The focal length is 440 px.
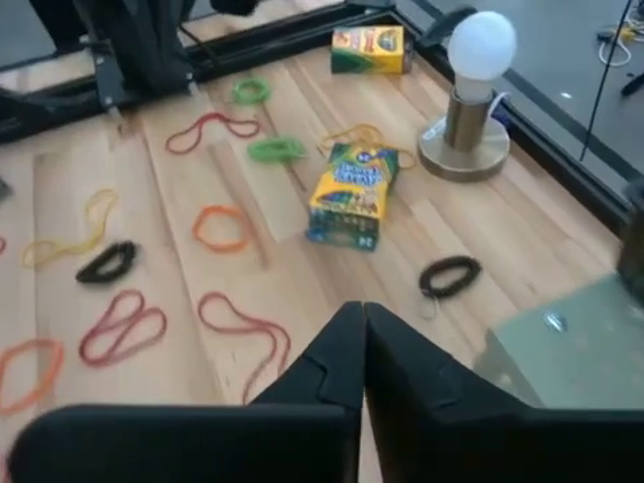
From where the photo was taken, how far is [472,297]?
0.379 meters

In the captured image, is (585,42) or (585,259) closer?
(585,259)

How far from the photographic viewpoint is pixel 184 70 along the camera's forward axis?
23.12 inches

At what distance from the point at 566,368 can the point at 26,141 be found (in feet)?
2.117

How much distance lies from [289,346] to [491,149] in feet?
0.967

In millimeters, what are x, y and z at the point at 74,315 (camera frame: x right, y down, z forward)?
(-228, 69, 400)

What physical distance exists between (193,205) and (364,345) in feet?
1.388

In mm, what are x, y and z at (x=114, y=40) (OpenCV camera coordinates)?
(-253, -245, 532)

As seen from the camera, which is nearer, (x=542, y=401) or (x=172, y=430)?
(x=172, y=430)

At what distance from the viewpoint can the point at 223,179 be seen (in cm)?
49.3

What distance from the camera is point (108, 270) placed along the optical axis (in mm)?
428

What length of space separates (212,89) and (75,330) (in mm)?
365

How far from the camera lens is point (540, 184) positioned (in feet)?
1.477

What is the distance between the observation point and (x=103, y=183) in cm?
50.5

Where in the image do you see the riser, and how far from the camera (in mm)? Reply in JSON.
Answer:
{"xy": [586, 350], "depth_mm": 190}

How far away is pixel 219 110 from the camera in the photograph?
569 mm

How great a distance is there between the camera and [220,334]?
0.377 meters

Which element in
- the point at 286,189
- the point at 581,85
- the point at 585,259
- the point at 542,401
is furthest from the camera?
the point at 581,85
